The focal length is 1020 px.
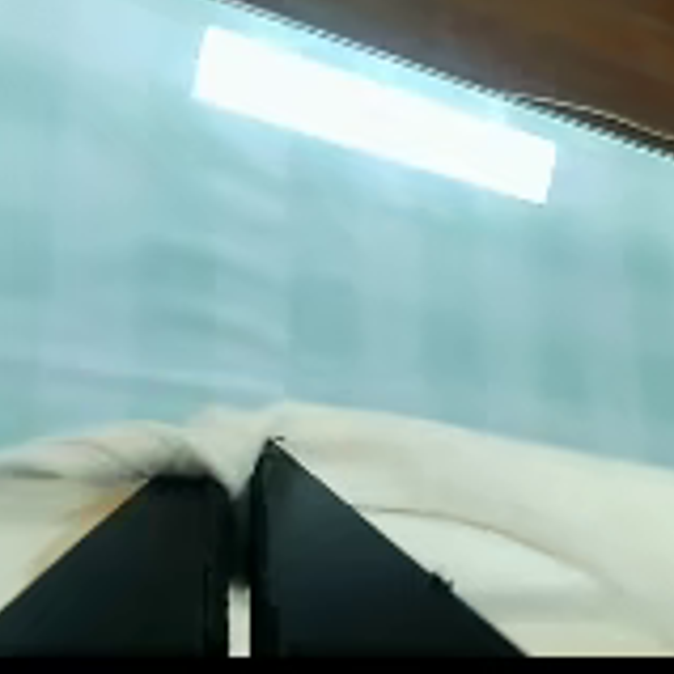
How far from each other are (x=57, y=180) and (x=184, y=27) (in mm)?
112

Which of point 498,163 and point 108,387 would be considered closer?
point 108,387

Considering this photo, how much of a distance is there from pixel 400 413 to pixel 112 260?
16.2 centimetres

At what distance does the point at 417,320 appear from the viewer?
52.9cm

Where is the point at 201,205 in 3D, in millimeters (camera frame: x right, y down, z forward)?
(-64, -62, 474)

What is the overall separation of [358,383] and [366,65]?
0.588 ft

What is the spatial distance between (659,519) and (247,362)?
0.260m

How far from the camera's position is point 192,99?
486mm

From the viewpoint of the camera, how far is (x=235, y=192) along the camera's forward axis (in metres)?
0.487

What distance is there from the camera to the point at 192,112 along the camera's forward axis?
1.587 feet

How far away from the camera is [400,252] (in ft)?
1.759

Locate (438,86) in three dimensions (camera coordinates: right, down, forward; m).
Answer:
(0.057, -0.142, 0.580)

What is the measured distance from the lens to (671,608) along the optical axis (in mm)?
560

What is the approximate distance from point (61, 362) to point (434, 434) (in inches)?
7.58

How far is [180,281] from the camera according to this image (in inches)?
18.05

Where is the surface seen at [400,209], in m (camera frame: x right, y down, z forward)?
(0.033, -0.067, 0.542)

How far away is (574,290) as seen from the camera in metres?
0.600

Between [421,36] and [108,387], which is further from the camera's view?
[421,36]

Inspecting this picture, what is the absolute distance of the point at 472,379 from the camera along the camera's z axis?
0.539 meters

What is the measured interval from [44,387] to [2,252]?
6.0 cm
